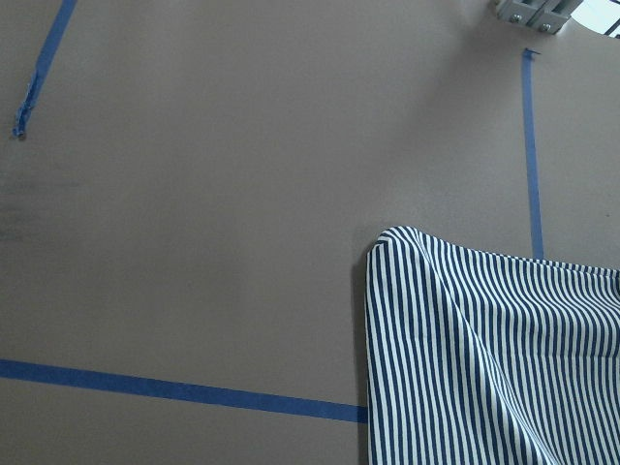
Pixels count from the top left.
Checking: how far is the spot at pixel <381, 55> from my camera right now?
Around 396 millimeters.
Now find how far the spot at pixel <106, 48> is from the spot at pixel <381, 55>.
About 225 millimeters, straight-line.
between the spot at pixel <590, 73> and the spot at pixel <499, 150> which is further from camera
The more distant is the spot at pixel <590, 73>.
